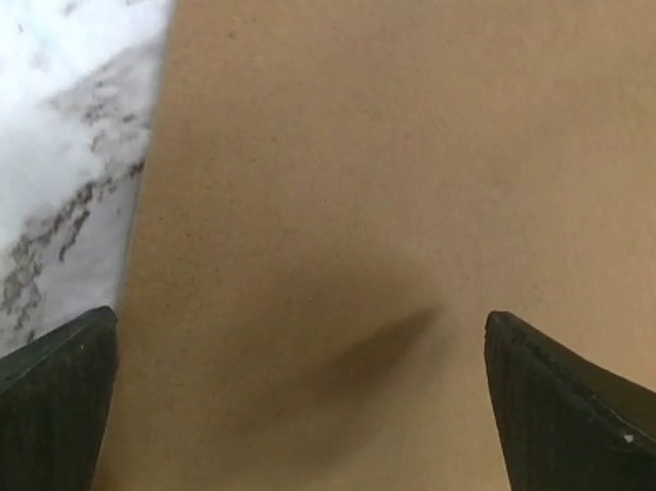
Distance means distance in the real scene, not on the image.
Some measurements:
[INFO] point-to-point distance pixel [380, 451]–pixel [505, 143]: 9 centimetres
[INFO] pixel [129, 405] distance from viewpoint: 16 centimetres
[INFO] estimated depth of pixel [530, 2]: 16 centimetres
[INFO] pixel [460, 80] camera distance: 16 centimetres
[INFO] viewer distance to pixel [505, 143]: 16 centimetres
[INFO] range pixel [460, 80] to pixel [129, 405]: 11 centimetres
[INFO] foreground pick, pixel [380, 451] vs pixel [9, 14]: pixel [9, 14]
